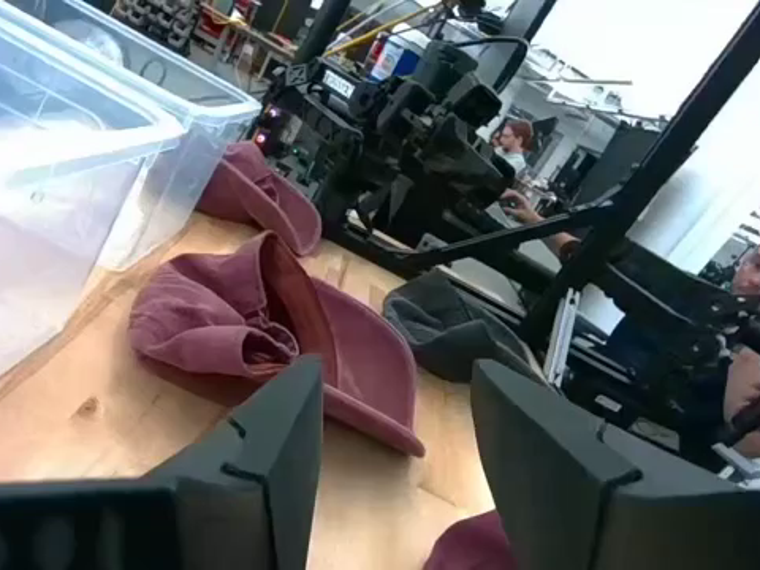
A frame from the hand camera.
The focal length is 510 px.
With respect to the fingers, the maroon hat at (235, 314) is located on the left.
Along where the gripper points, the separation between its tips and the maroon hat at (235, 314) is 25.2 cm.
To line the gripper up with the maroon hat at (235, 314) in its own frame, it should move 10.1 cm to the left and 9.1 cm down.
